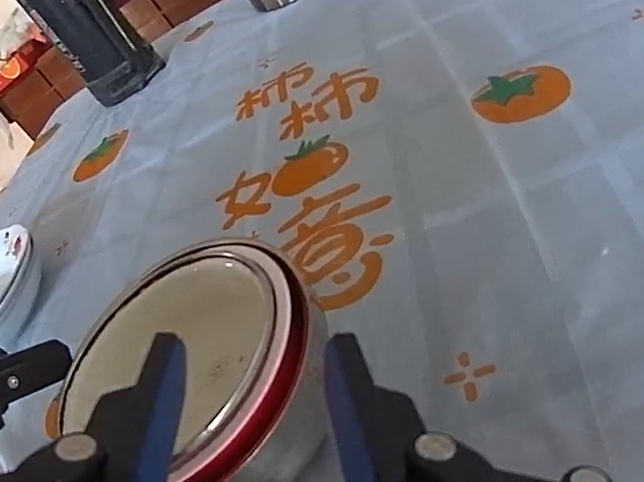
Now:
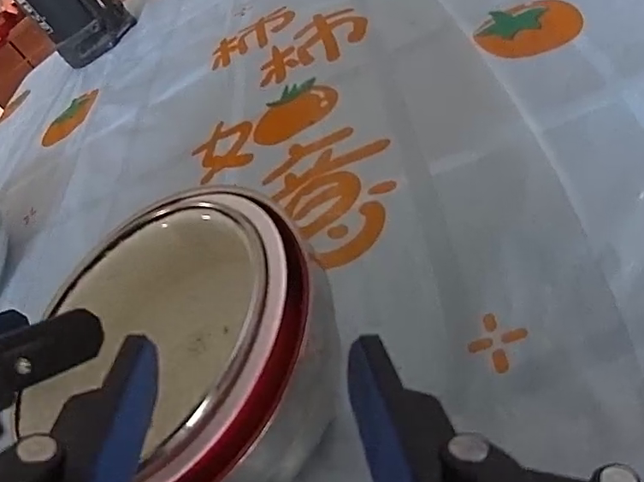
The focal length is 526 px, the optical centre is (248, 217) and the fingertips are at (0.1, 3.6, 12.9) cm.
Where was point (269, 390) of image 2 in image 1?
[272, 407]
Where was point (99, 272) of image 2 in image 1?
[134, 307]
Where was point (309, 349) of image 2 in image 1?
[307, 376]
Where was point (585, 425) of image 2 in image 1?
[541, 447]
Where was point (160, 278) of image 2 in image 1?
[187, 312]
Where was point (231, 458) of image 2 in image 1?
[241, 457]
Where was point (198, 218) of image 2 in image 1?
[221, 265]
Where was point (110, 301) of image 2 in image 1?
[145, 329]
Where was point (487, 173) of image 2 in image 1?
[472, 229]
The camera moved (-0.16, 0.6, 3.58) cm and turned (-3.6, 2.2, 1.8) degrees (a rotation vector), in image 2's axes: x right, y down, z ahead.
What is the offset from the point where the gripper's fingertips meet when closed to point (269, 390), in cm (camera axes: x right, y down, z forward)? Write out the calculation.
Match in image 1: (272, 407)
Lens distortion: too large to triangulate
Estimated depth: about 12.3 cm
Right of the camera: about 0.5 cm
Down from the camera: about 4.2 cm
Offset = (right, down, depth) - fingertips = (0.5, 4.2, 12.3) - (0.1, 3.6, 12.9) = (0.4, 0.6, -0.6) cm
Between the fingers? yes
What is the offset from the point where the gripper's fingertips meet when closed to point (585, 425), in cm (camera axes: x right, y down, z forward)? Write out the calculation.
Match in image 1: (541, 447)
Lens distortion: too large to triangulate
Estimated depth: about 12.3 cm
Right of the camera: about 10.0 cm
Down from the camera: about 6.1 cm
Offset = (right, down, depth) - fingertips = (10.0, 6.1, 12.3) - (0.1, 3.6, 12.9) = (9.9, 2.5, -0.6) cm
Between the fingers? no
